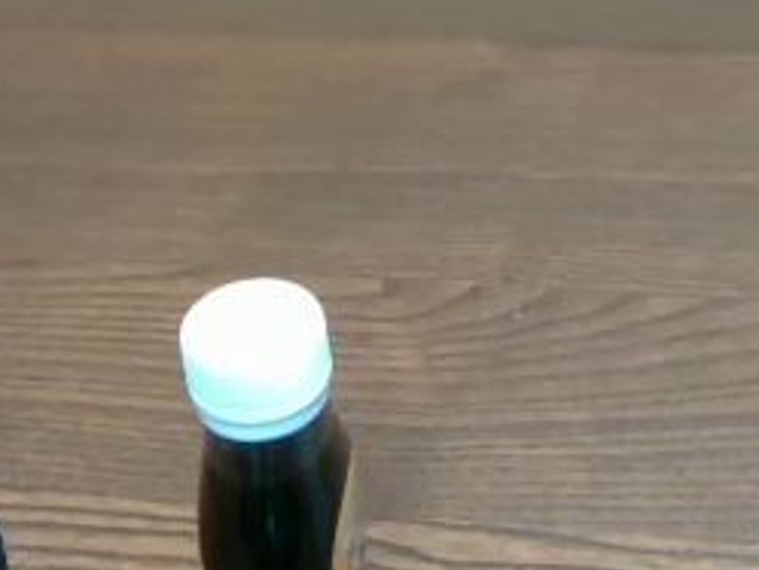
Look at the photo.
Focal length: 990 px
Query: What gripper opening do I need for the white cap seen at column 257, row 352? Round it. Spell it out.
Result: three centimetres
Query: distance camera the white cap seen at column 257, row 352
Round it. Spell it out.
Result: twenty centimetres
Query: distance camera the dark bottle seen at column 281, row 550
Round it. Spell it out.
Result: twenty-one centimetres
